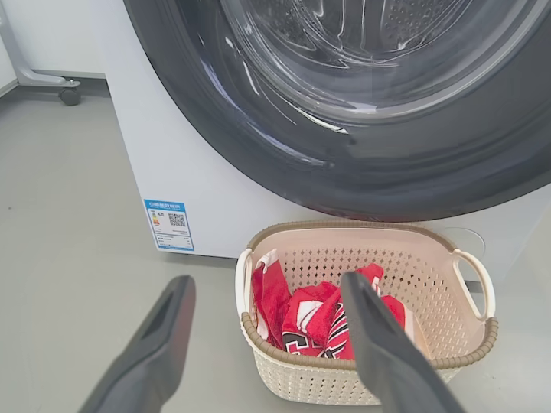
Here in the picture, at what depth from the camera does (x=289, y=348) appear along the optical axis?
0.449 meters

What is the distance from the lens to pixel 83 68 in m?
1.075

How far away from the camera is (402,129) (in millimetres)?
436

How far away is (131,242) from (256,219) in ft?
0.761

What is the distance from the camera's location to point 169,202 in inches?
23.65

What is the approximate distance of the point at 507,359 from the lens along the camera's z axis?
50.9 centimetres

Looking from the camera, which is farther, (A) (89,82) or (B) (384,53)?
(A) (89,82)

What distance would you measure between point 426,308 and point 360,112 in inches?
10.73

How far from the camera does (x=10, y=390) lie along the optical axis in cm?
43.1

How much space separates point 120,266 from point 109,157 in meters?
0.352

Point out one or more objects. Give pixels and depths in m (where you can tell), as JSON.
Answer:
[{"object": "white washing machine", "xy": [139, 165]}, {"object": "basket", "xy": [308, 382], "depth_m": 0.401}, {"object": "washing machine door", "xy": [246, 105], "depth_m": 0.474}]

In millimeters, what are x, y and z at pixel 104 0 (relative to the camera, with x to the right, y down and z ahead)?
(-199, -242, 452)

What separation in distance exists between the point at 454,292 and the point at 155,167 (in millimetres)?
449

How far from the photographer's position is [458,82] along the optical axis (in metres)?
0.415

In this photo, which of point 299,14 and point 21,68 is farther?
point 21,68

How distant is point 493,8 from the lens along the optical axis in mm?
402

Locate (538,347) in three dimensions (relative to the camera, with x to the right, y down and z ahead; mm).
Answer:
(379, 203, 525)
